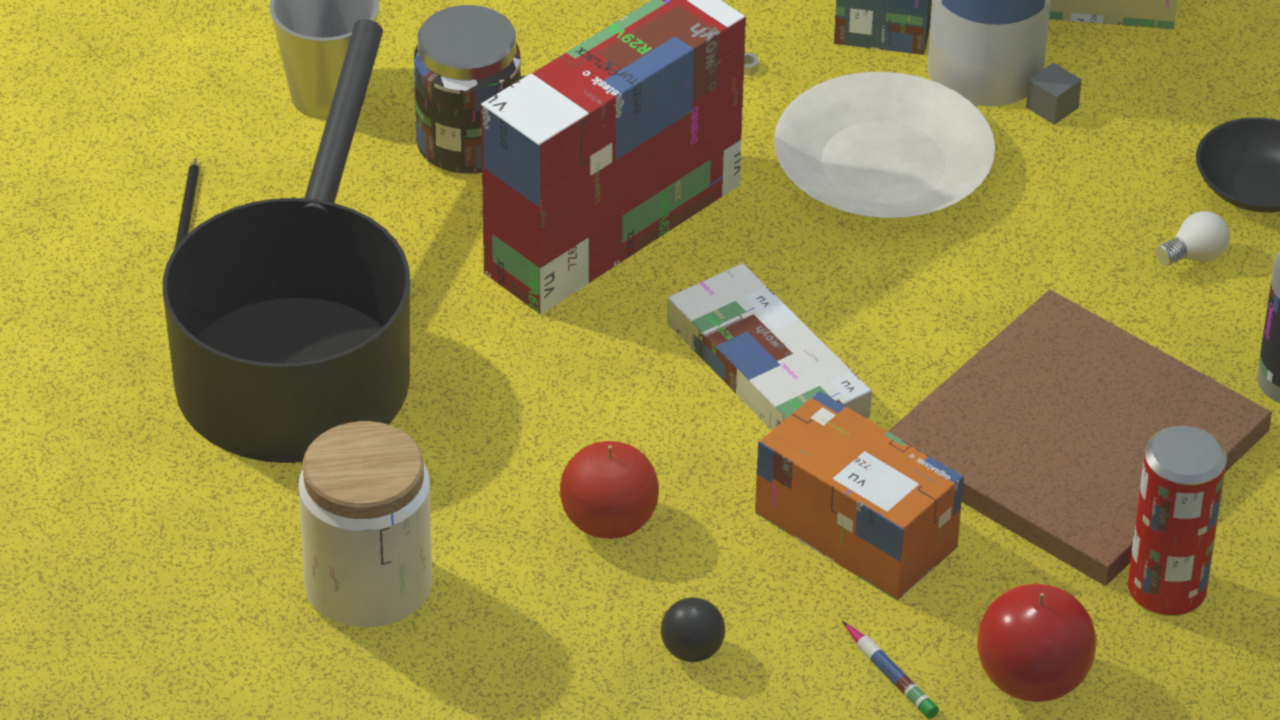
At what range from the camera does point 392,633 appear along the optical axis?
2.917m

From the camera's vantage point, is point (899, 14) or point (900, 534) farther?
point (899, 14)

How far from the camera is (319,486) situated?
2.849 metres

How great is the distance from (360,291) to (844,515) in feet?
1.354

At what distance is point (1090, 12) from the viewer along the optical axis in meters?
3.373

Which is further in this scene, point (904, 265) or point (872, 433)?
point (904, 265)

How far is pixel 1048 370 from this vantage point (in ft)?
10.091

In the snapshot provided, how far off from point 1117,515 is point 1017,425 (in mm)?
106

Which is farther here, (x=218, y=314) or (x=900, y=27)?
(x=900, y=27)

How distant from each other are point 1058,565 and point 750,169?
1.465 ft

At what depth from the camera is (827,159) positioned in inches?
128.23

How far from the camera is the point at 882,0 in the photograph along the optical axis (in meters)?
3.320

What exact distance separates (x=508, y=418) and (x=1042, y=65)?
1.764ft

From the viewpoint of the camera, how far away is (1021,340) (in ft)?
10.161

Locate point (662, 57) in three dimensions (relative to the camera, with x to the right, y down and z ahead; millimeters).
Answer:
(16, -212, 3094)

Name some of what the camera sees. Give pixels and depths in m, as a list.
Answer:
- plate (884, 144): 3.270 m
- box (858, 495): 2.917 m

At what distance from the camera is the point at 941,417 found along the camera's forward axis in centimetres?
304.1

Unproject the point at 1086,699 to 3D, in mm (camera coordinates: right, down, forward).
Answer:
(292, 222, 2883)
